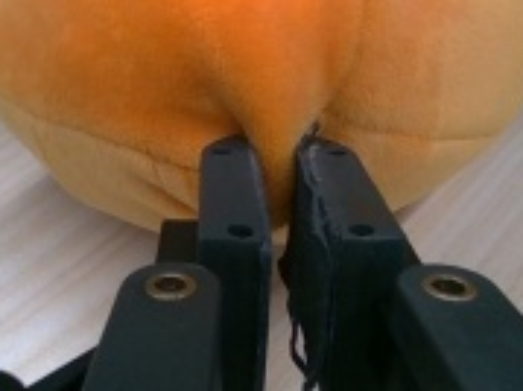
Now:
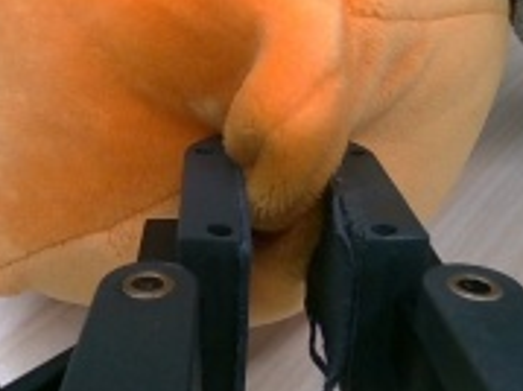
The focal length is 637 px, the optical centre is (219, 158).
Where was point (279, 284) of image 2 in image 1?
hidden
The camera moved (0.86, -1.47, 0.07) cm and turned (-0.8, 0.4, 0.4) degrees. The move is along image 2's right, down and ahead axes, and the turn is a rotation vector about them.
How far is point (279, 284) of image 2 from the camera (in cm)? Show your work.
Same point in image 1: hidden, so can't triangulate
Estimated depth ≈ 10.3 cm
